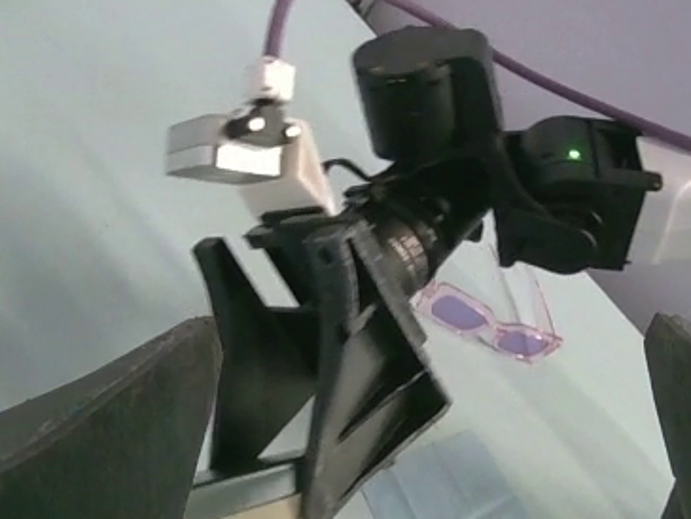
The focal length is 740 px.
1. depth from camera for the spot at pixel (x=186, y=131)
13.3 inches.
2. The spot at pixel (x=442, y=250) or the spot at pixel (x=599, y=307): which one is nearer the camera?
The spot at pixel (x=442, y=250).
3. Which is further off, the spot at pixel (x=440, y=393) or the spot at pixel (x=25, y=150)?
The spot at pixel (x=25, y=150).
4. Find the depth of the spot at pixel (x=430, y=101).
13.5 inches.
5. Can you estimate how far the spot at pixel (x=440, y=393) is from the spot at pixel (x=430, y=101)?
5.3 inches.
6. How far off is the spot at pixel (x=171, y=169) from whoever took this picture?
13.3 inches.
